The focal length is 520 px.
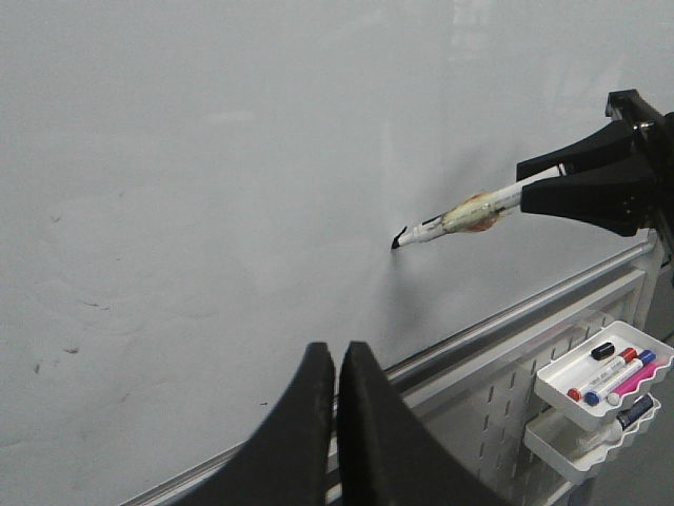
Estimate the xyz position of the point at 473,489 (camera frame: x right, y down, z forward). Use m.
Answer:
(0.017, 0.032, 0.065)

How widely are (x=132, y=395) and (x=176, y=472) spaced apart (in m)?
0.074

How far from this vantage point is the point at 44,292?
25.2 centimetres

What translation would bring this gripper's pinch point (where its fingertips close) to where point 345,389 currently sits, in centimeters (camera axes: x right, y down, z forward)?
(0.2, -0.5, -2.2)

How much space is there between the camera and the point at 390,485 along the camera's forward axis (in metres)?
0.064

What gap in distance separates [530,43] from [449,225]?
0.160 m

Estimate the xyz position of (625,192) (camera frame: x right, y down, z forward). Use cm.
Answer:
(17.8, -2.5, 32.5)

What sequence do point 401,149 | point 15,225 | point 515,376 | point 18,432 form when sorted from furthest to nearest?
point 515,376, point 401,149, point 18,432, point 15,225

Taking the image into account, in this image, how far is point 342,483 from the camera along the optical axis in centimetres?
9.9

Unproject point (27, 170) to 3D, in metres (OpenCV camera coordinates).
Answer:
(-0.137, -0.027, 0.231)

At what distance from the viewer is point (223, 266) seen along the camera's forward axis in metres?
0.307

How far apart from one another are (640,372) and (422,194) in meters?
0.455

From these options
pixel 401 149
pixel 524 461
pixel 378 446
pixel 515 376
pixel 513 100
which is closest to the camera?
pixel 378 446

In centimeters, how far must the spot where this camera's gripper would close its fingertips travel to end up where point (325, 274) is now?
24.3

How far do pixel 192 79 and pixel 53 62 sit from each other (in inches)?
2.42

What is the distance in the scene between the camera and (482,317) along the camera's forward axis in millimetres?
504

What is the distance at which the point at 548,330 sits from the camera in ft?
1.932

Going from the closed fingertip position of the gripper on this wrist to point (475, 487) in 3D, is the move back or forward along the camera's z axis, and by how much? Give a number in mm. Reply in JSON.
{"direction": "back", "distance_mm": 51}

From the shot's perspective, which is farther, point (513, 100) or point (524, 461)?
point (524, 461)

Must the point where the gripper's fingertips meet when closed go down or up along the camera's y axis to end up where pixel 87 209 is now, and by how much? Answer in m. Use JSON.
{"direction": "up", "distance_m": 0.044}

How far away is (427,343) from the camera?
461 millimetres

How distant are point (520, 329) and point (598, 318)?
0.196m

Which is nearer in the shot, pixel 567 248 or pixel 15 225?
pixel 15 225

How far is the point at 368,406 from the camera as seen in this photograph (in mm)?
85

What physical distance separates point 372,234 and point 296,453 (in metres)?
0.306

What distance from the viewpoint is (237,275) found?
315 millimetres

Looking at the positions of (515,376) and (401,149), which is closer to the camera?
(401,149)
